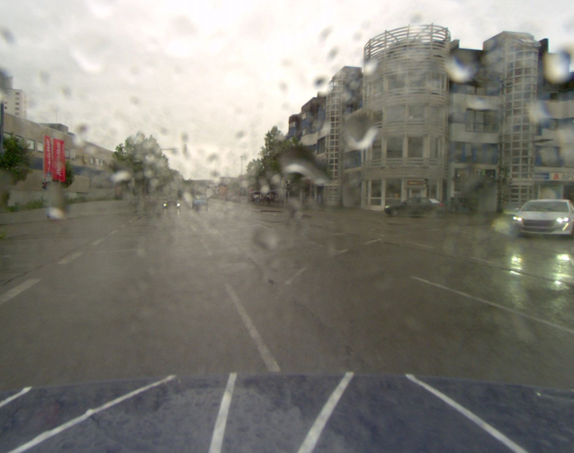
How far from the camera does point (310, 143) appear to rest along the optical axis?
57.0 metres

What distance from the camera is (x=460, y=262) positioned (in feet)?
31.7

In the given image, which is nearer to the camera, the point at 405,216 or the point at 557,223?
the point at 557,223

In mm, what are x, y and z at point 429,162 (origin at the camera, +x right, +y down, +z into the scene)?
(12741, -6026, 34003)

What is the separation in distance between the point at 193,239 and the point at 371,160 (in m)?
27.3

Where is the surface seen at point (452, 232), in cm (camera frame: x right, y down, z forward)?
(720, 22, 1693)

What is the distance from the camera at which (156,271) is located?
287 inches

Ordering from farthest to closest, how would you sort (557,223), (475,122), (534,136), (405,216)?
(475,122), (534,136), (405,216), (557,223)

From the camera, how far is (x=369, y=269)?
8.33 m

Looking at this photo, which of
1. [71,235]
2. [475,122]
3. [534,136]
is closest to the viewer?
[71,235]

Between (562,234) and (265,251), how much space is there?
11240 mm

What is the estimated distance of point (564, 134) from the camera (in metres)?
40.1

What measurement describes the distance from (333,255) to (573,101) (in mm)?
42338

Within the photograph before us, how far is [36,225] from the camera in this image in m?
17.9

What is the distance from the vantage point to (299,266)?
843cm

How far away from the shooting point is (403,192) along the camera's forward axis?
34555 mm

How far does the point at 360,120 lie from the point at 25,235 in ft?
121

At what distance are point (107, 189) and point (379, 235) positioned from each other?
59.0m

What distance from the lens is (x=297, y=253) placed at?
1014 centimetres

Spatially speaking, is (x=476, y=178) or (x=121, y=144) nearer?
(x=476, y=178)

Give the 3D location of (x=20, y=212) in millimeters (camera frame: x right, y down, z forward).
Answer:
(-21788, -1016, 24918)

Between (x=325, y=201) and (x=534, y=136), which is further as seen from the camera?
(x=325, y=201)

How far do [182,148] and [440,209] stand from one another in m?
21.9
